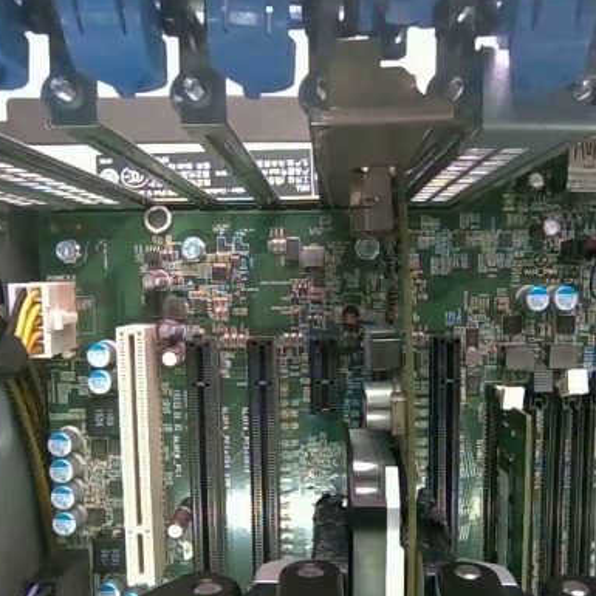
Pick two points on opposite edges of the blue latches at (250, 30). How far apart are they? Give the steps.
Real size ≈ 1.2 cm
Edges: (206, 34), (289, 28)
Size in pixels = √((289 - 206)² + (34 - 28)²) = 83 px
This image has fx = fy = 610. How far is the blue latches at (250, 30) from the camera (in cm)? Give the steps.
Depth = focal length × real size / size in pixels = 610 × 1.2 / 83 = 8.8 cm
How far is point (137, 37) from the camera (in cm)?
8.2
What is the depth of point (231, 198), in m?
0.190
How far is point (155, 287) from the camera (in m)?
0.205
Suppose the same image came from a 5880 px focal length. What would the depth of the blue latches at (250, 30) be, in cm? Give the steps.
Depth = focal length × real size / size in pixels = 5880 × 1.2 / 83 = 85.0 cm
